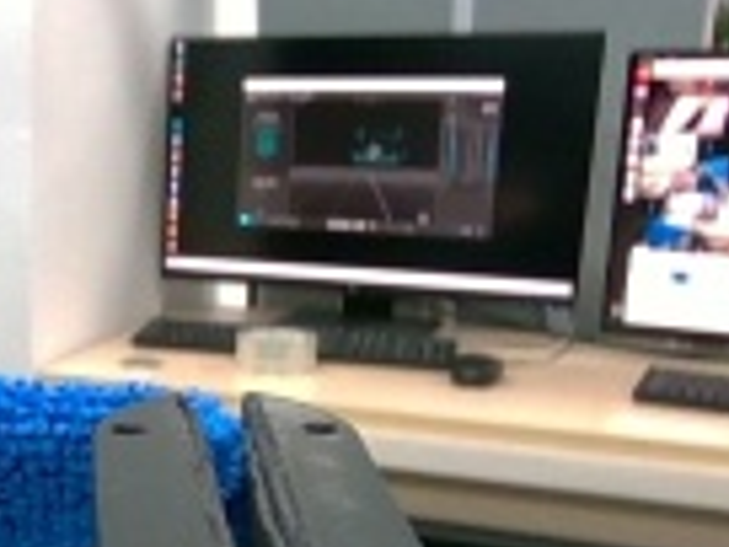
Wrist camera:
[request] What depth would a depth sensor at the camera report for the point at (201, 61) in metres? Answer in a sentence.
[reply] Judging by eye, the point at (201, 61) is 1.78 meters from the camera.
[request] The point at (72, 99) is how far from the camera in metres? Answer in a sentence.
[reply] The point at (72, 99) has a depth from the camera of 1.48 meters.
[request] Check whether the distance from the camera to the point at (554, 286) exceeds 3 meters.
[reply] no
